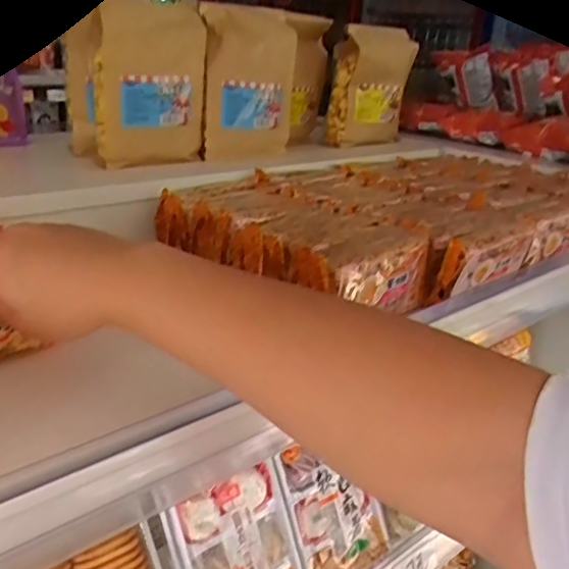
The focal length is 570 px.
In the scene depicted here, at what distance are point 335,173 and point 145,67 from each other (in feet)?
0.885

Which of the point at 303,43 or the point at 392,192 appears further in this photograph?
the point at 303,43

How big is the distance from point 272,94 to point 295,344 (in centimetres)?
52.0

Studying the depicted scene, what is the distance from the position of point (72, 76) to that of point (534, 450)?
68.6 cm

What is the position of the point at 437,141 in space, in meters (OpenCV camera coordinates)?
(0.252, -0.235, 0.937)

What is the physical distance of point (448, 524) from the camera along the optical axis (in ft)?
0.949

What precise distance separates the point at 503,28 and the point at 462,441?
2190 millimetres

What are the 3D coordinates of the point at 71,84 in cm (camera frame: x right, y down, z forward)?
(-27.0, -25.5, 72.7)

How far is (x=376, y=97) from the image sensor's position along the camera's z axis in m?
0.879

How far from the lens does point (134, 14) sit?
2.131 feet

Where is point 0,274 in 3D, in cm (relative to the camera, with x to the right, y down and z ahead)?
(-17.5, -0.6, 35.3)

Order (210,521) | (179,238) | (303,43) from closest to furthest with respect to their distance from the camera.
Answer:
1. (210,521)
2. (179,238)
3. (303,43)

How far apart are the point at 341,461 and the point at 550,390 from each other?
112mm

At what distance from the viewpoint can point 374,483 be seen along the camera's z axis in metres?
0.303

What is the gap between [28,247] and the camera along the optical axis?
0.359 metres

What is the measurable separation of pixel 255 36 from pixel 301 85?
16.4 centimetres

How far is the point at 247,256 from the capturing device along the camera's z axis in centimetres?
51.0

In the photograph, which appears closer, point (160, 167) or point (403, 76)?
point (160, 167)

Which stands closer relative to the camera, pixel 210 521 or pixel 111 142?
pixel 210 521

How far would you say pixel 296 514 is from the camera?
0.571 meters

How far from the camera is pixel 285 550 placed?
56.0 cm

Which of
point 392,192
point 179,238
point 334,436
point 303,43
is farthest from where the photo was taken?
point 303,43

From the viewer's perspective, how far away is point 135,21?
64.7 centimetres
